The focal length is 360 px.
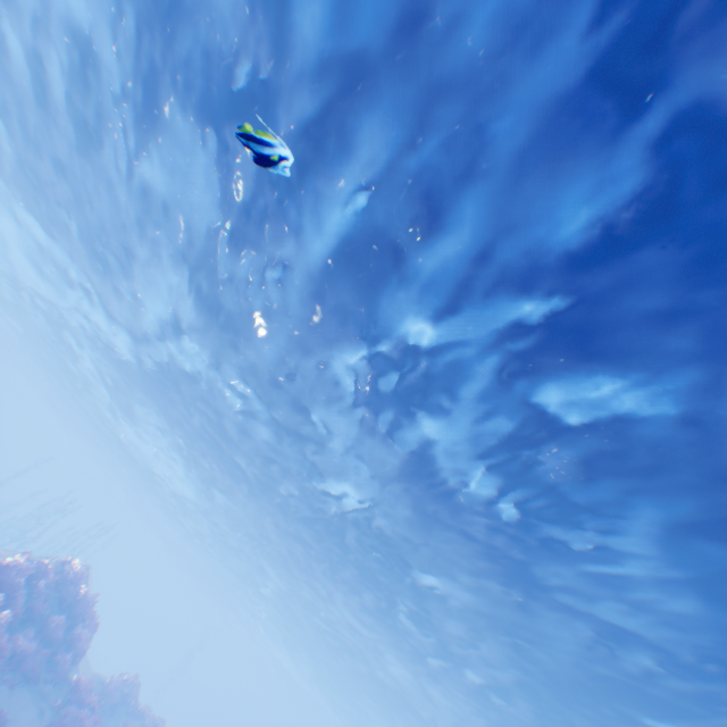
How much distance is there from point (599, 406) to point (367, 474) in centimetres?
904

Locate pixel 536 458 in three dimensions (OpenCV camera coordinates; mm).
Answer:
(4617, 2528, 9688)

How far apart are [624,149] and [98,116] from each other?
1653 cm

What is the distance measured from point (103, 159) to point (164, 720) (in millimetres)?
28134

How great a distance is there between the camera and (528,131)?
641cm

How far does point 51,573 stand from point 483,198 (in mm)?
19308

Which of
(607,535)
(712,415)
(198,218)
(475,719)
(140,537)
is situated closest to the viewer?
(712,415)

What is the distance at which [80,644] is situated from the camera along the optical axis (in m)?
14.1

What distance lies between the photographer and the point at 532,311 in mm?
7891

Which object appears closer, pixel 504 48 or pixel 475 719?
pixel 504 48

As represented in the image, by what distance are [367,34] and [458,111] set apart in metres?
2.39

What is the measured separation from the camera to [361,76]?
7.51 m

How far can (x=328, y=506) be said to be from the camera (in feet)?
59.1

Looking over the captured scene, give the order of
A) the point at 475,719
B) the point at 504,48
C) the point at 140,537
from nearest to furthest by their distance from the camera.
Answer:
the point at 504,48
the point at 475,719
the point at 140,537

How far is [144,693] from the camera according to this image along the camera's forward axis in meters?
54.8

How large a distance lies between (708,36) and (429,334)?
6.64 meters

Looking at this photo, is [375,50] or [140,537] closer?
[375,50]

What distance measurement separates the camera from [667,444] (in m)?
7.66

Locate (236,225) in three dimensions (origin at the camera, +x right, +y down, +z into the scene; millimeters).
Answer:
(-4121, -4491, 11828)

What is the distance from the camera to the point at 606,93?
222 inches

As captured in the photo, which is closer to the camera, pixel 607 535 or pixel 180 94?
pixel 607 535

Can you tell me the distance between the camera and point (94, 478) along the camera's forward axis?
6581cm

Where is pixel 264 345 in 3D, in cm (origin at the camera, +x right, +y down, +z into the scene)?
(-392, -69, 1434)
